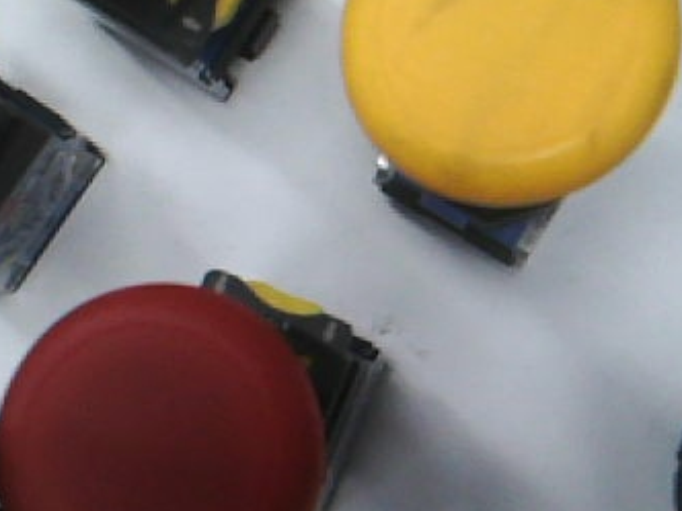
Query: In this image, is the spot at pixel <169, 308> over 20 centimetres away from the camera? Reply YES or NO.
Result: NO
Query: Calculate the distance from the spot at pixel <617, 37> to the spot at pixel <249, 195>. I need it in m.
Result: ~0.096 metres
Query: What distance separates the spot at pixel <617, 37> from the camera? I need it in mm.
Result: ~109 millimetres
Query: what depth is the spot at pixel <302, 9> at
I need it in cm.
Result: ~19.3 centimetres
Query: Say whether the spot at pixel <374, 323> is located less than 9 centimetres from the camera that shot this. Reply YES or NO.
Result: NO
